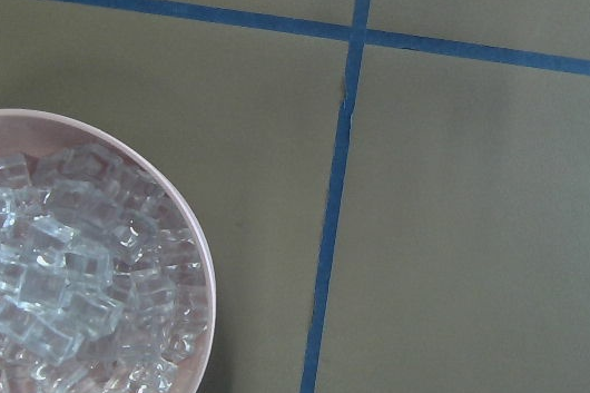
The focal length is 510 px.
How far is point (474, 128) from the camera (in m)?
0.354
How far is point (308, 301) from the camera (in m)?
0.361
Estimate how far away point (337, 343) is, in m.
0.363
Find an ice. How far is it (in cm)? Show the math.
Position in the image: (8, 170)
Endpoints: (2, 156), (6, 186)
Span in the image = sqrt((6 - 2)**2 + (186 - 156)**2) = 30 px
Physical span ~ 1.8 cm
Depth = focal length * physical span / span in the image = 510 * 1.8 / 30 = 30.6 cm
